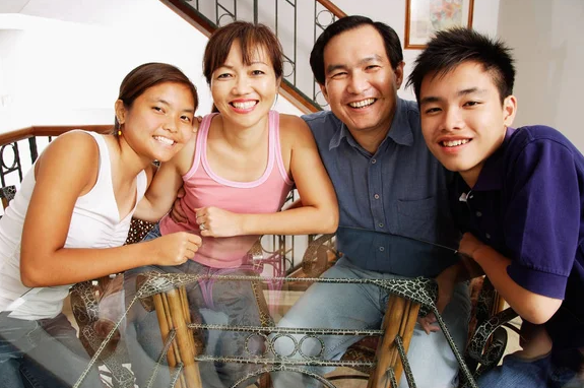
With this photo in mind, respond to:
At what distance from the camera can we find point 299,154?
4.71ft

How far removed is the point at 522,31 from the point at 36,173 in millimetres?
3851

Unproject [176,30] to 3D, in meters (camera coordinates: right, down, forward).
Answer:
(-0.92, -1.30, 3.48)

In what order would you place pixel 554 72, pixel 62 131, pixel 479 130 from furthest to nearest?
pixel 554 72 > pixel 62 131 > pixel 479 130

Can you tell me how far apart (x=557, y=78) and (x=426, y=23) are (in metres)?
1.71

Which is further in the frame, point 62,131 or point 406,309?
point 62,131

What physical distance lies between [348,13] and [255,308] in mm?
3982

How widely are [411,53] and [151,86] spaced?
12.8 feet

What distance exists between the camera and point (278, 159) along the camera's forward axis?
1444 millimetres

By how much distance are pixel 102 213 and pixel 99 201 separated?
0.12 ft

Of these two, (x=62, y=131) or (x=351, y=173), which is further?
(x=62, y=131)

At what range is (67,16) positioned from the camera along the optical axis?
2805 mm

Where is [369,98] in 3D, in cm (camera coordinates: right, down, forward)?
(23, -28, 129)

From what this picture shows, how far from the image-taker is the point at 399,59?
1.37m

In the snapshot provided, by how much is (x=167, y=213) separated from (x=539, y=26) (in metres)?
3.24

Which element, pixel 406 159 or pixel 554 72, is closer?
pixel 406 159

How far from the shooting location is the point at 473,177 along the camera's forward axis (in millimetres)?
1119

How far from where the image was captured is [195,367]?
1061 millimetres

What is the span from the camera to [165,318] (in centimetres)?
108

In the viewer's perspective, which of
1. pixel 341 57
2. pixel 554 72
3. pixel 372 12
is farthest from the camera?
pixel 372 12

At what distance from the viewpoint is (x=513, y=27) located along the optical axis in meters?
3.91

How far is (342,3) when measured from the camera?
14.6 feet

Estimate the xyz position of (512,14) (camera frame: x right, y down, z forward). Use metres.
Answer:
(1.98, -1.61, 3.96)
